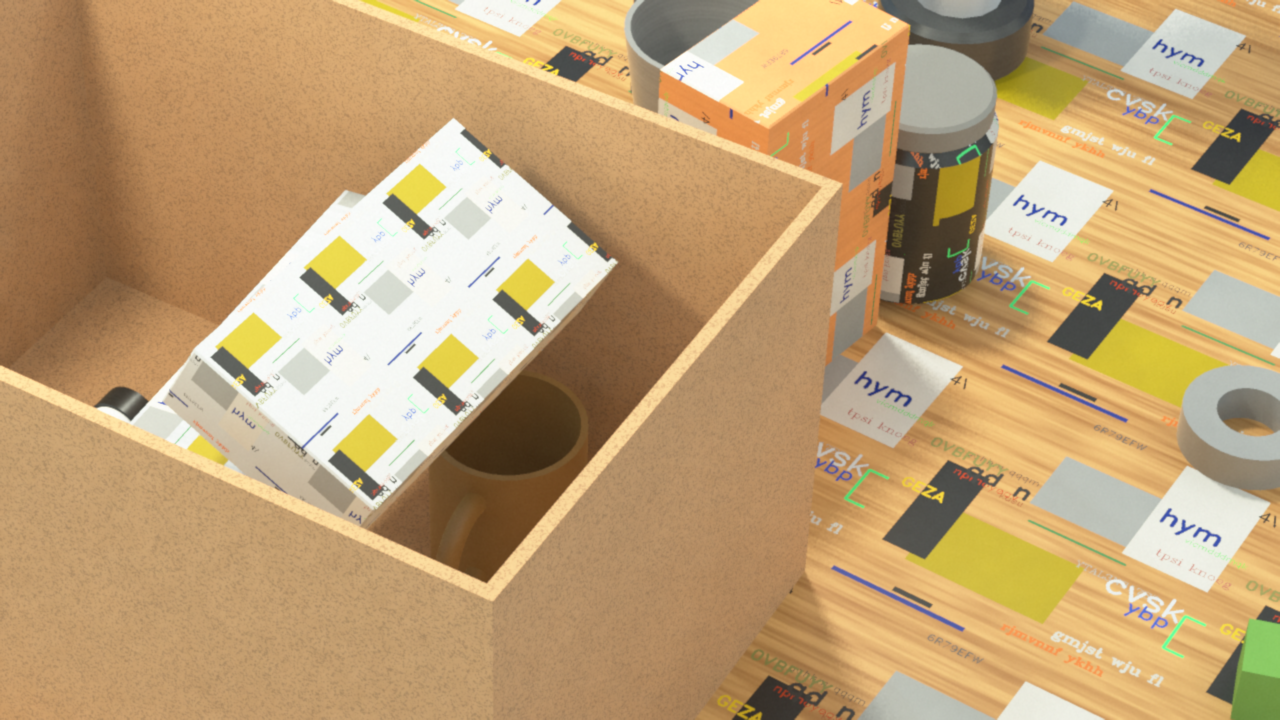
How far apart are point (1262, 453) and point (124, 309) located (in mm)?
533

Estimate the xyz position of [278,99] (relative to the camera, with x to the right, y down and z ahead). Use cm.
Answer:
(-15.7, -11.3, 135.1)

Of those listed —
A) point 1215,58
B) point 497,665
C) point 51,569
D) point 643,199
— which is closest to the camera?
point 497,665

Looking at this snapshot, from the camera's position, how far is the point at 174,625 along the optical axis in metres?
1.161

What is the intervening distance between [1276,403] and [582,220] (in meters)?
0.353

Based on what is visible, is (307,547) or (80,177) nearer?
(307,547)

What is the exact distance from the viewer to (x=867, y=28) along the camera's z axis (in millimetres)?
1363

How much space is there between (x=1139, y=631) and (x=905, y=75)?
11.28 inches

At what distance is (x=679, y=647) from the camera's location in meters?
1.250

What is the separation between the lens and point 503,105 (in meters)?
1.281

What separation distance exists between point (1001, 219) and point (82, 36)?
46.2 centimetres

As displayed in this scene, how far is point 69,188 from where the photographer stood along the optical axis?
1433 mm

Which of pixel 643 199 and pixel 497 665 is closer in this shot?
pixel 497 665

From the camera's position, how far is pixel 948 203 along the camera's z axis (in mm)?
1452

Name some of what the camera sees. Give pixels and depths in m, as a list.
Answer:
- box (390, 331): 1.187 m

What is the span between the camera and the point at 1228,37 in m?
1.666

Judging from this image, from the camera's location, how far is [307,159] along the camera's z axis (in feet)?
4.478

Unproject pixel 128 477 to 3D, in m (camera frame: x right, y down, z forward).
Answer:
(-0.183, 0.042, 1.118)
